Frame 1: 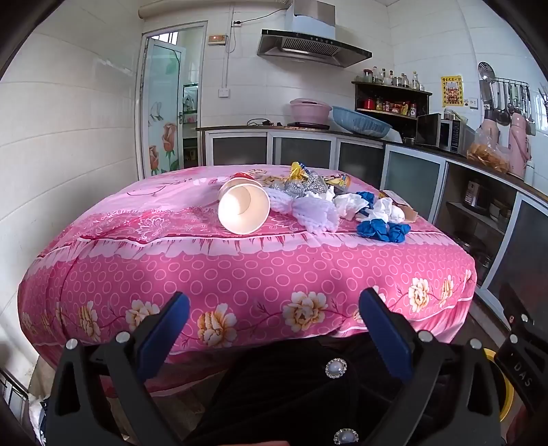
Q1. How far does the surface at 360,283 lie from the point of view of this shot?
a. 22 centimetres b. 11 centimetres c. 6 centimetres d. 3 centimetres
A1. a. 22 centimetres

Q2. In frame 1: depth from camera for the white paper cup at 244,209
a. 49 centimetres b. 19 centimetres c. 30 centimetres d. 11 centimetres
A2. c. 30 centimetres

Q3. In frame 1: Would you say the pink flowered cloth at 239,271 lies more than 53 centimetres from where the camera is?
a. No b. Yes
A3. a. No

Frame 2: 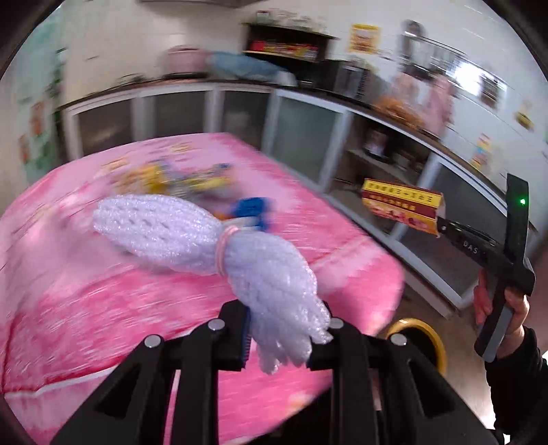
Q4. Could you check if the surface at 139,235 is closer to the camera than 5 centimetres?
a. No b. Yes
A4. a. No

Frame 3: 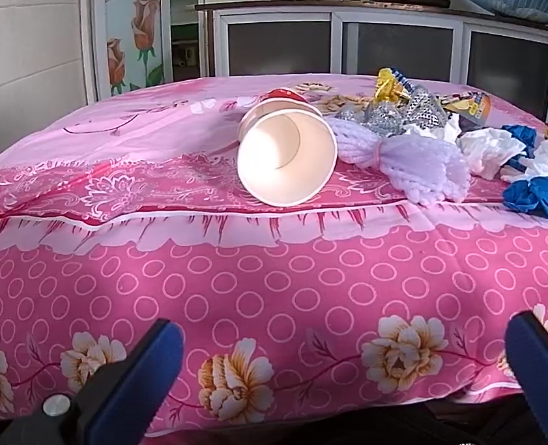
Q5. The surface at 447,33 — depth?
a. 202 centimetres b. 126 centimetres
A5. b. 126 centimetres

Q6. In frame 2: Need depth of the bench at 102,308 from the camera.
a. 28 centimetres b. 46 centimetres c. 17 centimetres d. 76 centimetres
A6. c. 17 centimetres

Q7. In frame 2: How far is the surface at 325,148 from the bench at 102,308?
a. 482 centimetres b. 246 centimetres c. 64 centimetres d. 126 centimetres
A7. d. 126 centimetres

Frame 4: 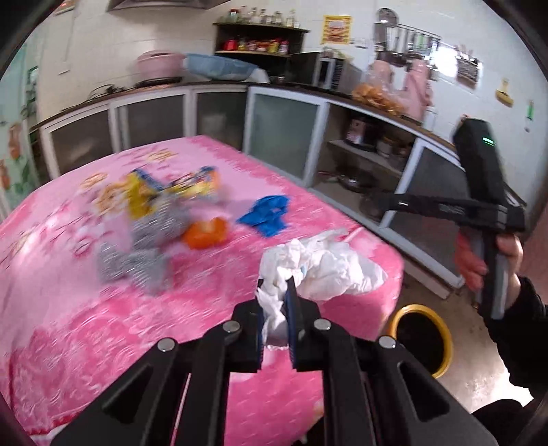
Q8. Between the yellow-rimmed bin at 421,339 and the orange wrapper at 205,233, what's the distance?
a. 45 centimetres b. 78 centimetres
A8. b. 78 centimetres

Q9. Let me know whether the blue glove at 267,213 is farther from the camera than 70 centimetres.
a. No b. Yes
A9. a. No

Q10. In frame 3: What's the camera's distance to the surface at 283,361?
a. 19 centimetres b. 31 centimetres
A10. a. 19 centimetres

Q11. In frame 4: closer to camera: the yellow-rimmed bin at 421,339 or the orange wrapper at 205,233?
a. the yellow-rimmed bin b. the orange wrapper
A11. b. the orange wrapper

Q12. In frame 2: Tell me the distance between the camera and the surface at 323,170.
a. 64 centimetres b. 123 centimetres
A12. b. 123 centimetres

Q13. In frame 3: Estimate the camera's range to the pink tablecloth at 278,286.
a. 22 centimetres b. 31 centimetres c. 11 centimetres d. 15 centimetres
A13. a. 22 centimetres

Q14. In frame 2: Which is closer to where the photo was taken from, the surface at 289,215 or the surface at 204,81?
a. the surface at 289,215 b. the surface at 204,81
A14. a. the surface at 289,215

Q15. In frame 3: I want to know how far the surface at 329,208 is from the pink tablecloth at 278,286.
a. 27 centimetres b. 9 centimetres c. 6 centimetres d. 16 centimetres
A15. b. 9 centimetres

